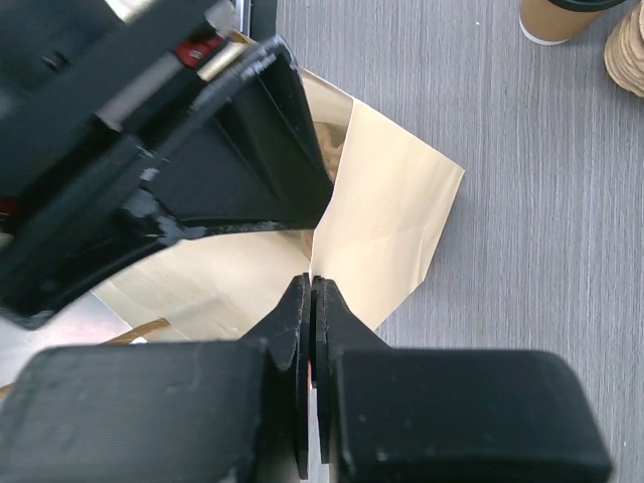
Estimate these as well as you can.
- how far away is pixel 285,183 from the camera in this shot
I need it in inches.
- The depth is 6 in.
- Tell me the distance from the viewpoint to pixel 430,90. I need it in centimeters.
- Somewhere near 41 cm.
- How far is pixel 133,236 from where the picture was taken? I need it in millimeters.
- 110 mm, roughly.
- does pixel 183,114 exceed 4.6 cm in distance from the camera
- yes
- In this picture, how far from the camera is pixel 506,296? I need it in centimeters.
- Somewhere near 40 cm.
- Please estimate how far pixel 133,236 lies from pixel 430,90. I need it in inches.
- They're about 15 in apart.
